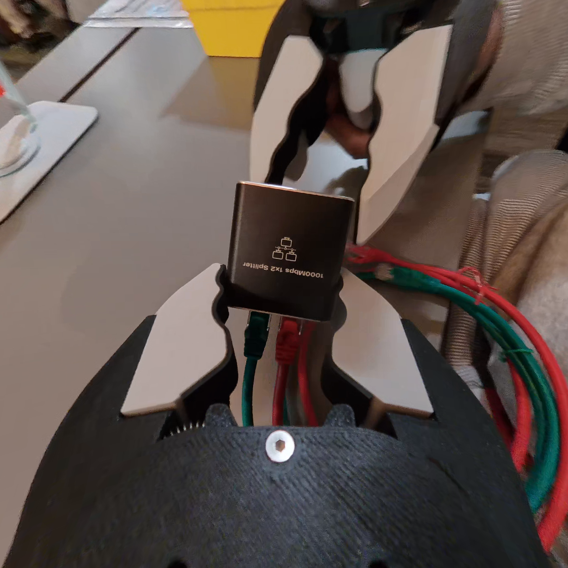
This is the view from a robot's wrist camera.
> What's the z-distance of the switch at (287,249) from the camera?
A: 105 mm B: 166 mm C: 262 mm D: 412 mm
A: 105 mm
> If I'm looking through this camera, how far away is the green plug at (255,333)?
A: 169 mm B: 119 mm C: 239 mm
B: 119 mm
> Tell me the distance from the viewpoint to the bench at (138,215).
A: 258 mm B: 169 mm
A: 258 mm
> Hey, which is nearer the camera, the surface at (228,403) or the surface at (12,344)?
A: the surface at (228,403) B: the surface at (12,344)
A: the surface at (228,403)
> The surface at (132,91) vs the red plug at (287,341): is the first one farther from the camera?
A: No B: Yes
B: Yes
